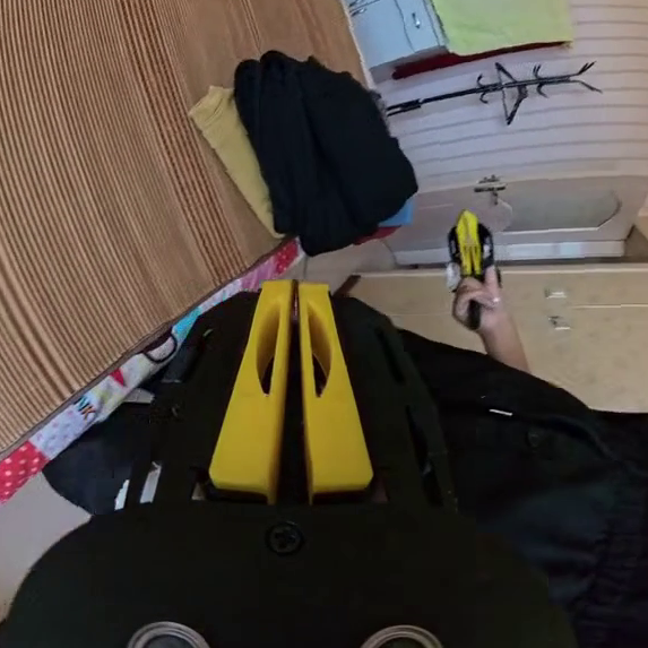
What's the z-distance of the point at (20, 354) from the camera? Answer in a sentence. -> The distance from the camera to the point at (20, 354) is 272 mm.
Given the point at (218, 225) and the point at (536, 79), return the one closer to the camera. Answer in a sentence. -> Looking at the point at (218, 225) and the point at (536, 79), the camera sits closer to the point at (218, 225).
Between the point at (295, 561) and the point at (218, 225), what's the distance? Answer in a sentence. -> Going straight from the point at (295, 561) to the point at (218, 225) covers 564 mm.
